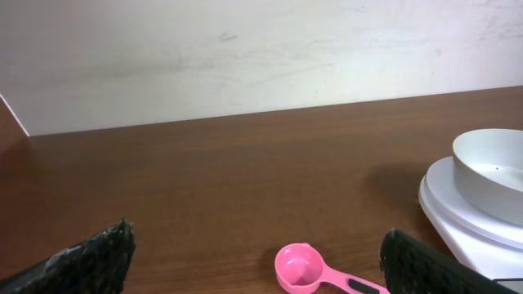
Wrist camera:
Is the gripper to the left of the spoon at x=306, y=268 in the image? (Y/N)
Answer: Y.
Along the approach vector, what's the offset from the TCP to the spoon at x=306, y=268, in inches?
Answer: About 4.3 inches.
